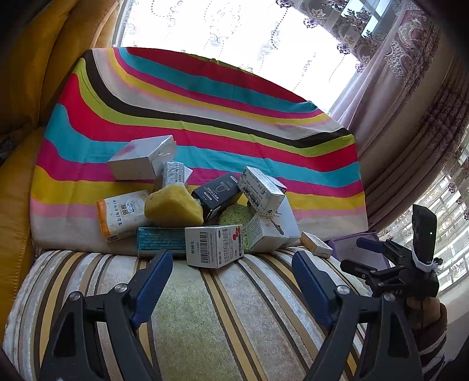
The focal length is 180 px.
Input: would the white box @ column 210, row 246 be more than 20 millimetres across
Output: yep
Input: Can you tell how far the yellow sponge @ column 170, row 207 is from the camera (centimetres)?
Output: roughly 17.9 centimetres
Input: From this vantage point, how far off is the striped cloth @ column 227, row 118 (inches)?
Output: roughly 20.2 inches
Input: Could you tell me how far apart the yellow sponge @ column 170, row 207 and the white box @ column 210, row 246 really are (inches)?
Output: roughly 2.3 inches
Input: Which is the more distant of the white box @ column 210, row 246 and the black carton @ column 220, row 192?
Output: the black carton
